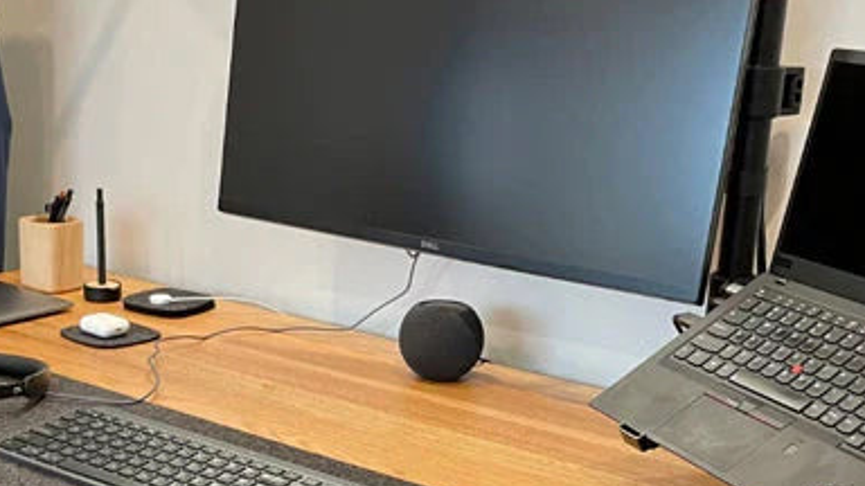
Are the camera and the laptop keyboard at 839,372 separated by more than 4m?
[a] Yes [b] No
[b] No
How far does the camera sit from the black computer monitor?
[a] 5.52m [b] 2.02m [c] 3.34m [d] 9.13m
[b] 2.02m
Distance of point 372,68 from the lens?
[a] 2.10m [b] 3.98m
[a] 2.10m
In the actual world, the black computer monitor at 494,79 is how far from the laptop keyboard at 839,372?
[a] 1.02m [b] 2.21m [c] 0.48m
[c] 0.48m
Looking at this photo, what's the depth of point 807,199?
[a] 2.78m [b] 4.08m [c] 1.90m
[c] 1.90m
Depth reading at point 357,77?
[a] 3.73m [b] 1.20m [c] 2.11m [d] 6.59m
[c] 2.11m
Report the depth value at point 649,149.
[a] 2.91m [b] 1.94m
[b] 1.94m
